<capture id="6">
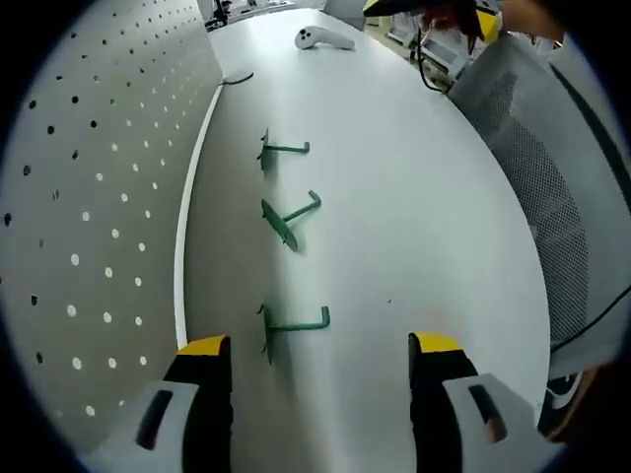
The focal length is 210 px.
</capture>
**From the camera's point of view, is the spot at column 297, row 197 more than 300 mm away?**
No.

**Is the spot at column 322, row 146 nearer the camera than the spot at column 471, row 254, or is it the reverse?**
The spot at column 471, row 254.

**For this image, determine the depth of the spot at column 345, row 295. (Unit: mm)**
Roughly 137 mm.

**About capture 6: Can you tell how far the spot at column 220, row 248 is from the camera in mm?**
Roughly 154 mm.

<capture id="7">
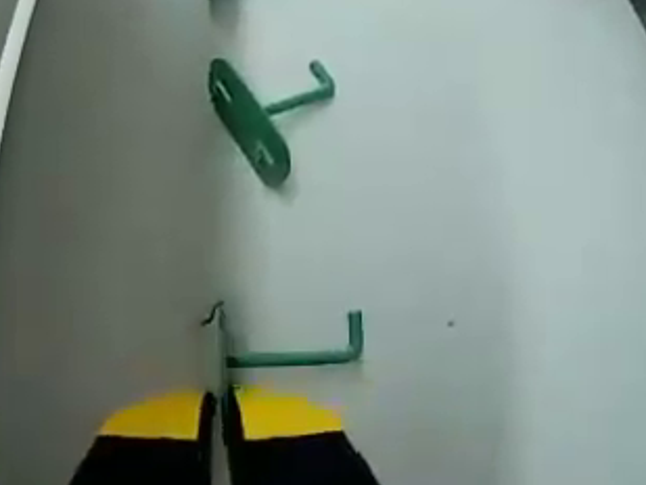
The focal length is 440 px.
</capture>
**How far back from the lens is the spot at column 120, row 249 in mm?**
Roughly 128 mm.

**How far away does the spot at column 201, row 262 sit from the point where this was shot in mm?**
Roughly 133 mm.

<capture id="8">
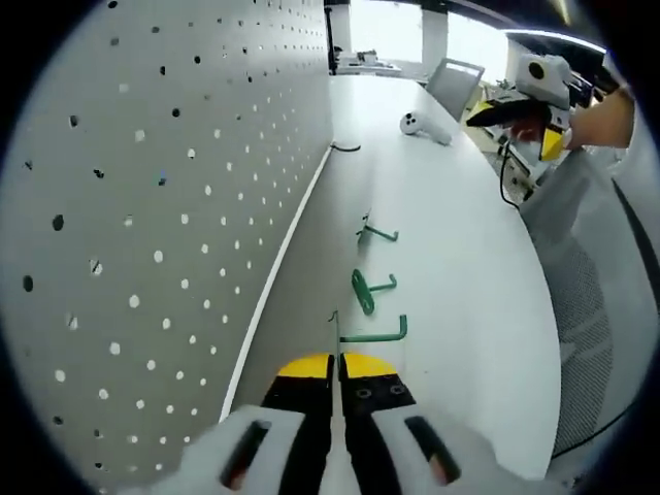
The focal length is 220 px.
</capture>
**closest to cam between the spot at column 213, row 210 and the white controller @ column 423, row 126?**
The spot at column 213, row 210.

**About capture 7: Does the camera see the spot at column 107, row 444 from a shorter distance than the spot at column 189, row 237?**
Yes.

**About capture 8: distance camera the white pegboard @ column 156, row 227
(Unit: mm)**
Roughly 78 mm.

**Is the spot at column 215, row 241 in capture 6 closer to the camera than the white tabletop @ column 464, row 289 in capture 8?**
Yes.

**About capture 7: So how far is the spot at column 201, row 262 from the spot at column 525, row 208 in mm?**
Roughly 120 mm.

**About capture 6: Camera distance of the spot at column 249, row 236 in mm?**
Roughly 156 mm.

